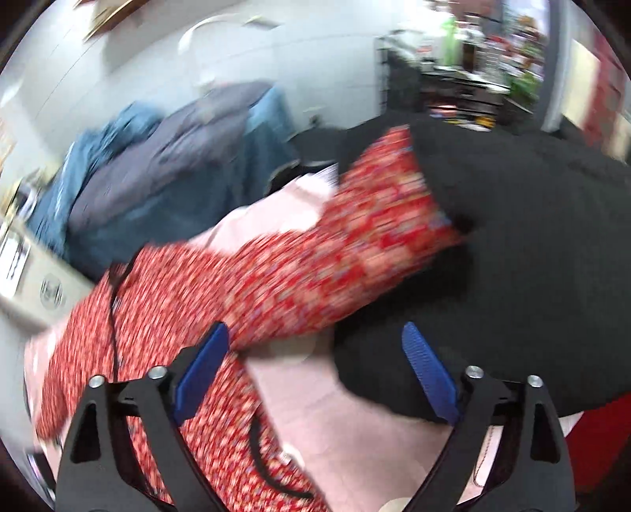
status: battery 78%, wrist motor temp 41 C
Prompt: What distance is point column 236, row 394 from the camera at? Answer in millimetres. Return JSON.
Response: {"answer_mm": 294}

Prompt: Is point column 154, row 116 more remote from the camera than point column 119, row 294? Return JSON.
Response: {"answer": true}

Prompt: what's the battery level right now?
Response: The battery is at 78%.

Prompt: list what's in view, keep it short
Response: Red patterned garment, black cloth, pink bedding, blue and grey fabric pile, cluttered shelf, gripper jaws.

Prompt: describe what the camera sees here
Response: A gripper with blue-padded fingers is over a pink bed cover with a red patterned garment and a black cloth on it, with piled fabric and a cluttered shelf behind.

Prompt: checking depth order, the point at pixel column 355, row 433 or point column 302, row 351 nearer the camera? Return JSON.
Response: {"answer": "point at pixel column 355, row 433"}

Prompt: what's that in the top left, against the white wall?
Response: It's a heap of blue and grey fabric.

